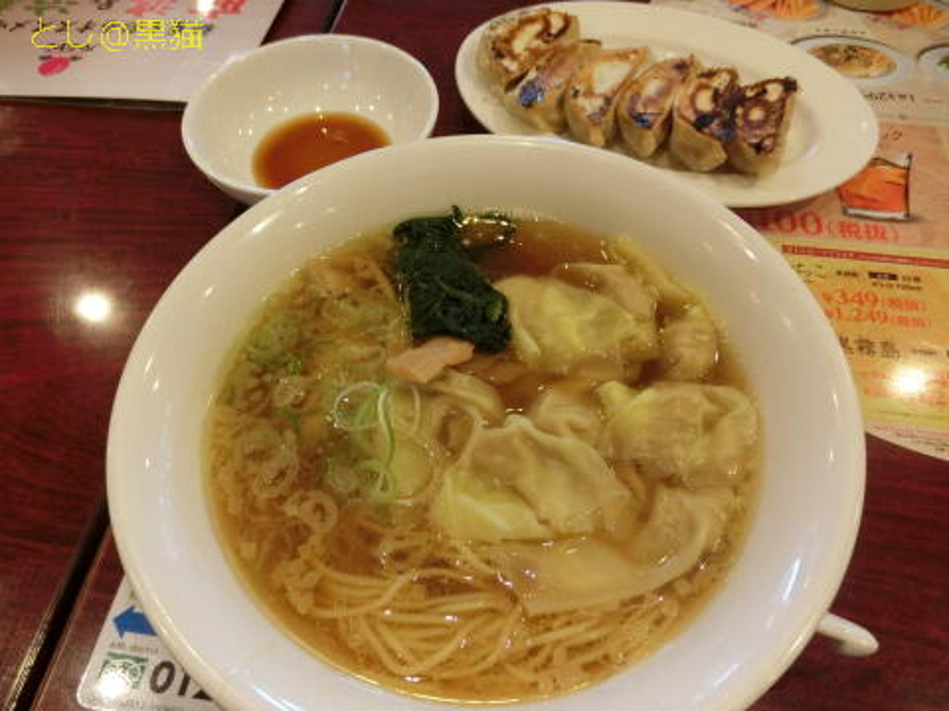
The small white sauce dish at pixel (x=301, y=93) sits 39.7 cm from the camera.
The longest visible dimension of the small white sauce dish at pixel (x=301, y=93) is 10.2 cm.
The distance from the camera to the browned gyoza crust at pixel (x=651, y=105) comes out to 35.9 cm.
